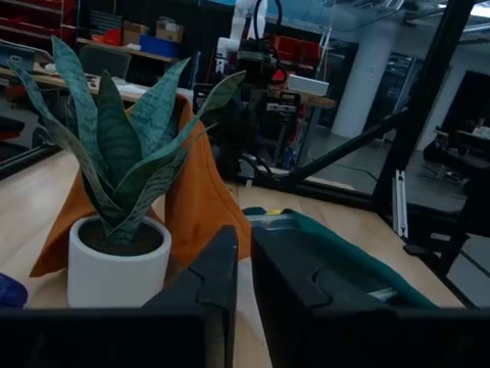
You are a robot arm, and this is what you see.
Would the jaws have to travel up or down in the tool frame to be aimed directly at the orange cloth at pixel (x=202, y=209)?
Down.

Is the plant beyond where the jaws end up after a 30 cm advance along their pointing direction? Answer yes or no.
No.

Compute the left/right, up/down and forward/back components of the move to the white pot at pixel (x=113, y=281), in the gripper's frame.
Left 9.9 cm, down 12.2 cm and forward 14.8 cm.

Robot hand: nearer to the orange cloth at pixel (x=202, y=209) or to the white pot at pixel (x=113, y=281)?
The white pot.

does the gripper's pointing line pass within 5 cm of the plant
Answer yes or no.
No.

